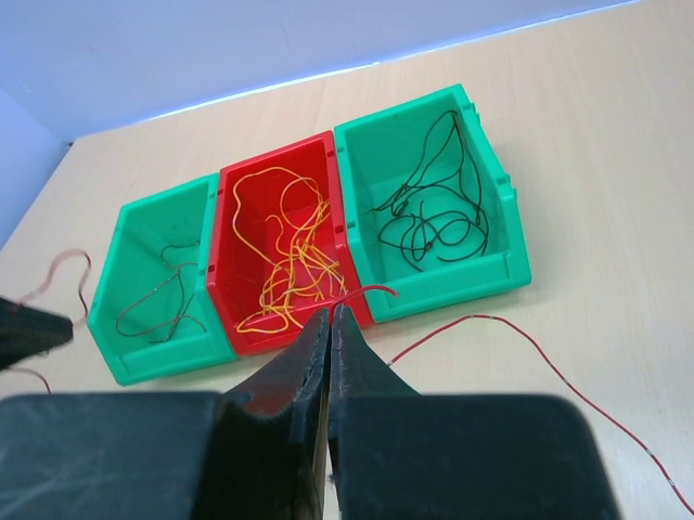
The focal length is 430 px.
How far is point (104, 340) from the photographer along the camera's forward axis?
0.368 meters

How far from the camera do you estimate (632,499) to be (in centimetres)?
24.1

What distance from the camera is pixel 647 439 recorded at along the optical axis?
254 millimetres

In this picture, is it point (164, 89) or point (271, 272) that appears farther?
point (164, 89)

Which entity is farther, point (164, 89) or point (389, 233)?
point (164, 89)

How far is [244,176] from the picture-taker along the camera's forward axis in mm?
416

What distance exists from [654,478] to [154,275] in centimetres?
44.8

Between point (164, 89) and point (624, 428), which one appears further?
point (164, 89)

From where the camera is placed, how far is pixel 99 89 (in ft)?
2.258

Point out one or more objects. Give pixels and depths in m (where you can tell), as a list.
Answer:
- orange-yellow strands [293, 272]
- long red strand [472, 316]
- red bin [245, 338]: 0.347 m
- dark strands [434, 218]

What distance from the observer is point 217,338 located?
0.351m

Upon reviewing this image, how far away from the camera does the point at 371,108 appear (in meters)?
0.525

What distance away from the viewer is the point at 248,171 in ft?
1.358

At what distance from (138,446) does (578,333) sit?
325mm

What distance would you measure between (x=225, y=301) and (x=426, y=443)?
329 millimetres

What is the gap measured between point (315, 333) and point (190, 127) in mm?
630

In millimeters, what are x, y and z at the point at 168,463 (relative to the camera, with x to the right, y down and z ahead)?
(-13, 14, 31)

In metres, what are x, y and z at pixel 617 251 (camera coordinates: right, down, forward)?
(0.204, -0.009, 0.323)
